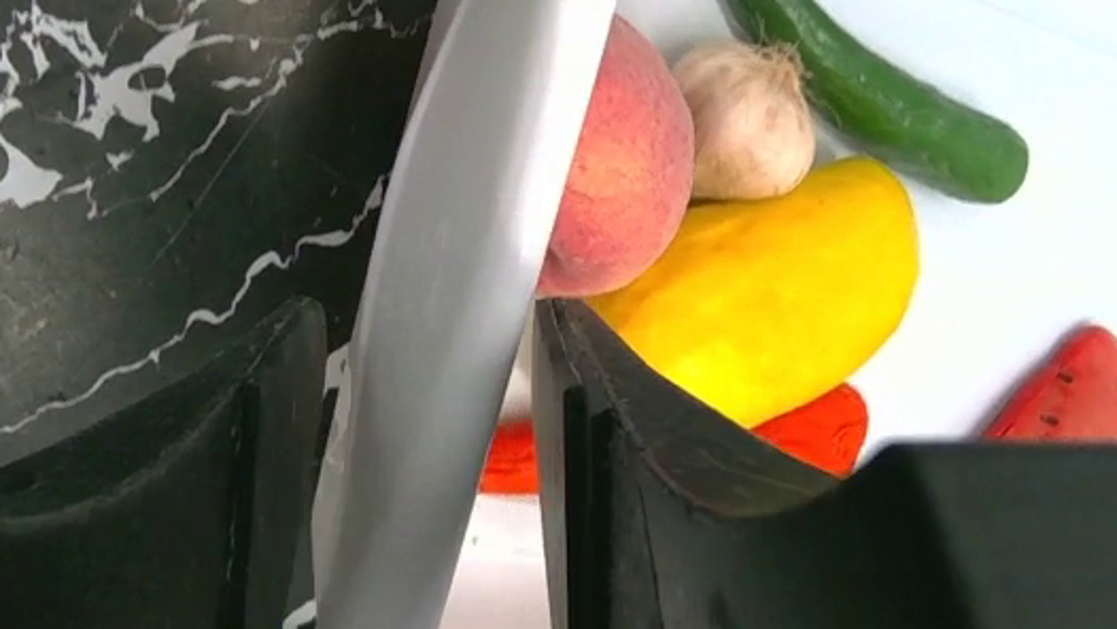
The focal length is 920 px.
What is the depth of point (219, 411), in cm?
9.3
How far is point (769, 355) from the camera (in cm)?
25.2
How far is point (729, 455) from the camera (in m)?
0.081
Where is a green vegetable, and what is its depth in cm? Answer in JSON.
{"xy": [916, 128], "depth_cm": 27.6}
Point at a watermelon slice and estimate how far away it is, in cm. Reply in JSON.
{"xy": [1079, 400], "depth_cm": 33.1}
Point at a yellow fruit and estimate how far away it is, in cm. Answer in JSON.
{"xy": [765, 304], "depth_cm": 25.2}
